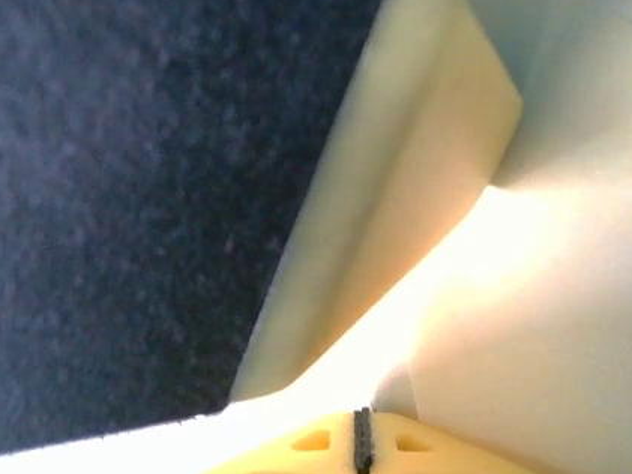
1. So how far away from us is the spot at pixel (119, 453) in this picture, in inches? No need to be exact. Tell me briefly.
Maybe 7 inches.
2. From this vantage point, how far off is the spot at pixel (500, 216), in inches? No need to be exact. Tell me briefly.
Maybe 3 inches.
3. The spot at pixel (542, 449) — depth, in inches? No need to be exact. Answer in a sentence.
The camera is 3 inches from the spot at pixel (542, 449).
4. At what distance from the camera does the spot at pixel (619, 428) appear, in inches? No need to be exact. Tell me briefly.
About 3 inches from the camera.
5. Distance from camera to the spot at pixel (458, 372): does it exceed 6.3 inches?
No
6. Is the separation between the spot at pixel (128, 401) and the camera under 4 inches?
Yes
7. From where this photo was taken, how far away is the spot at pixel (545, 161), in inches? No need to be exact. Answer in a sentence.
It's roughly 3 inches from the lens.
